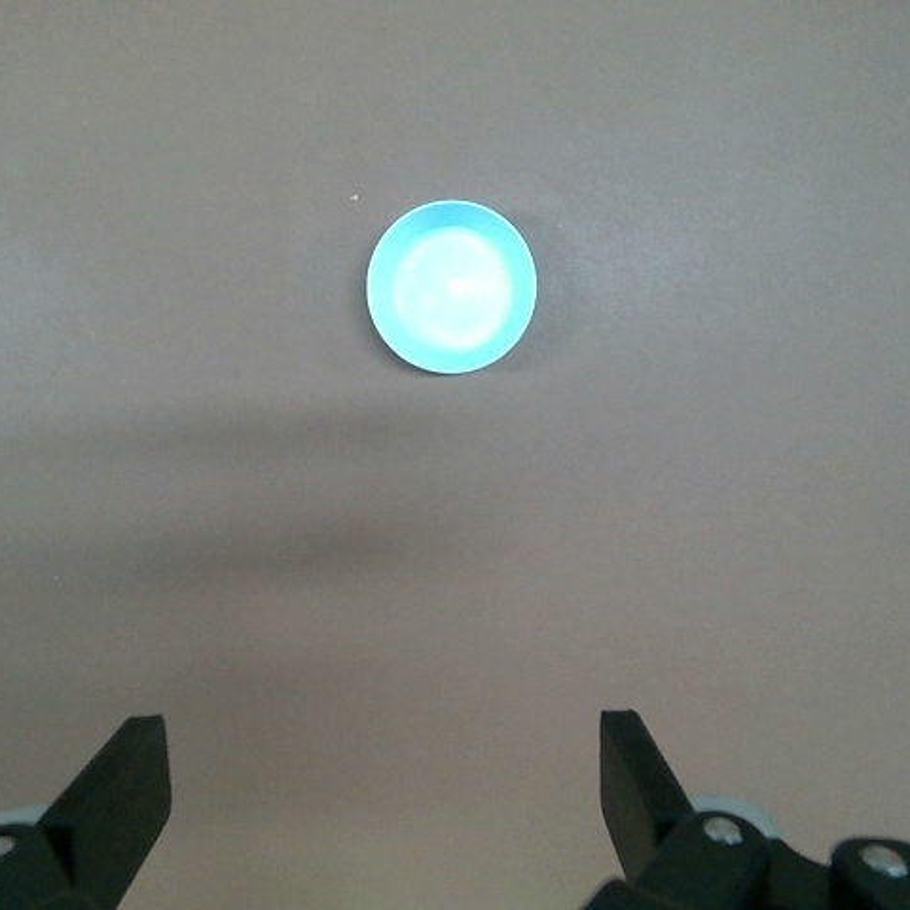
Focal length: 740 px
### What's the actual width across the light blue bowl (mm)? No need to be exact. Don't use digits.
One hundred twenty-three millimetres.

